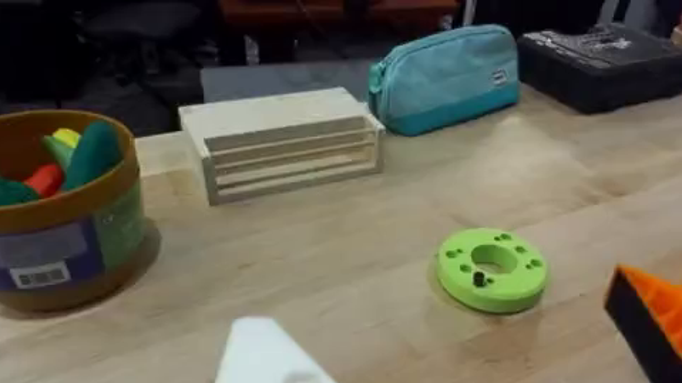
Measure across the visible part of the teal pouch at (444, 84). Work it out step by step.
Actual span ≈ 10.5 cm
Endpoints: (430, 35), (456, 121)
Apparent span = √((456 - 430)² + (121 - 35)²) = 90 px
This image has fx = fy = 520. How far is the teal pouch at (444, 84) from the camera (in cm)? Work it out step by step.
Depth = focal length · actual span / apparent span = 520 · 10.5 / 90 = 60.7 cm
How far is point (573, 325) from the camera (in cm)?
39.8
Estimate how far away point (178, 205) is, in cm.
48.9
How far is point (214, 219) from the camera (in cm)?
47.4
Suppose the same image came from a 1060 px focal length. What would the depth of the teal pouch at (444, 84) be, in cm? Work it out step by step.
Depth = focal length · actual span / apparent span = 1060 · 10.5 / 90 = 123.7 cm
